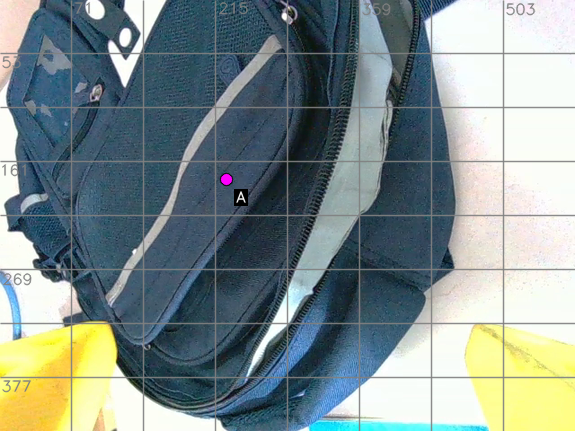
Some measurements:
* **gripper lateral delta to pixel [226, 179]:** left 0.035m
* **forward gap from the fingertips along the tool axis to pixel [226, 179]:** 0.114m
